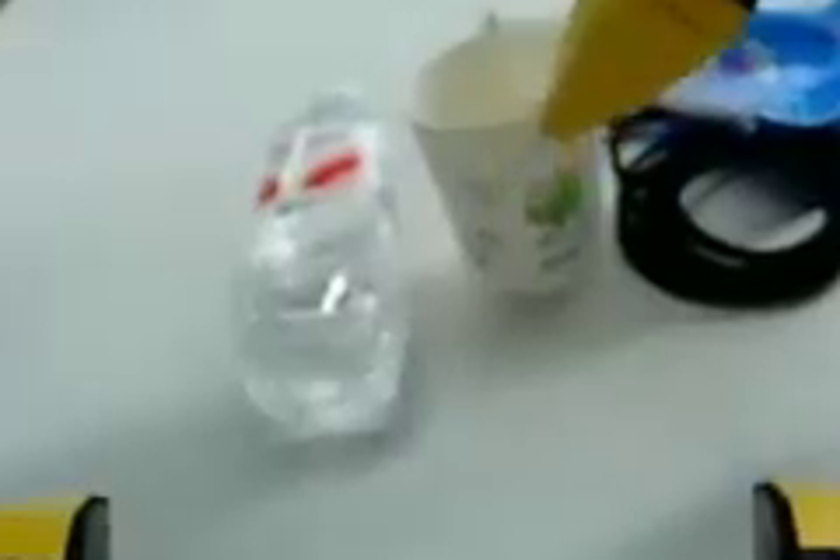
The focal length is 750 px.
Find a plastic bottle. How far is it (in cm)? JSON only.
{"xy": [323, 285], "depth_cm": 24.4}
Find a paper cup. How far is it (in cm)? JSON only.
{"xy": [519, 194], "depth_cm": 23.8}
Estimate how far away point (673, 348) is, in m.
0.24
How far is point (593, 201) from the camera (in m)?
0.25
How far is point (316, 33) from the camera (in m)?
0.54
